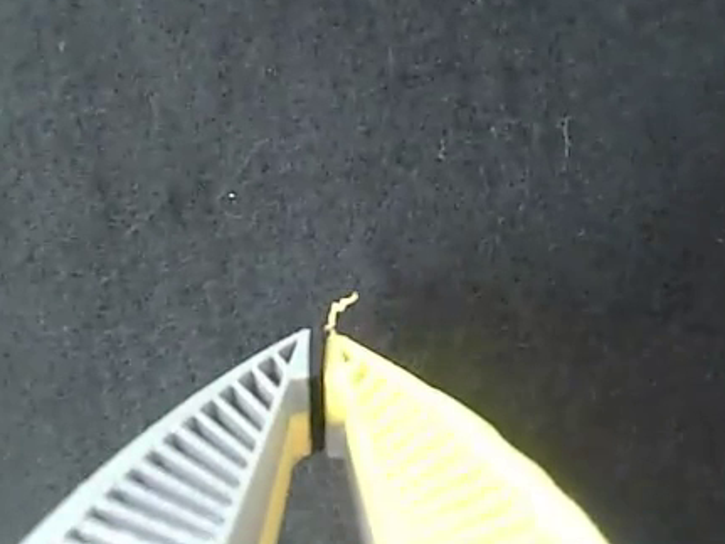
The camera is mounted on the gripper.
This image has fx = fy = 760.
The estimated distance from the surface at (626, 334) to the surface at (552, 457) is 0.026 meters.
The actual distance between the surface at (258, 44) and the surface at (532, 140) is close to 0.061 meters.
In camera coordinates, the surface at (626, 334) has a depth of 0.139 meters.
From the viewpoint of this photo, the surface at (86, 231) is 0.165 meters away.
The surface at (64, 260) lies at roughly 0.165 meters from the camera.
